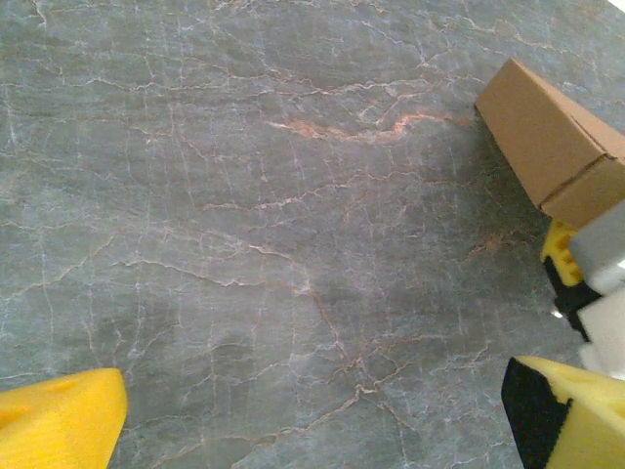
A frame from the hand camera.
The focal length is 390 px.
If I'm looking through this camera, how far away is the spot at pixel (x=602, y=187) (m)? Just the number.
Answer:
0.197
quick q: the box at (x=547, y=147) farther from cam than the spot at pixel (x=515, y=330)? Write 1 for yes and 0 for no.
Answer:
0
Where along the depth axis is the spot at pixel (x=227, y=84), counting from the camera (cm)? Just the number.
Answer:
23.2
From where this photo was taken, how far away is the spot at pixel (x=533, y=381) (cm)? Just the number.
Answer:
8.3
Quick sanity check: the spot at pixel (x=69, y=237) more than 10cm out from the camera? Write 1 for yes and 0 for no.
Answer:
1
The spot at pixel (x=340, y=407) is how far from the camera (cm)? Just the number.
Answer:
21.6
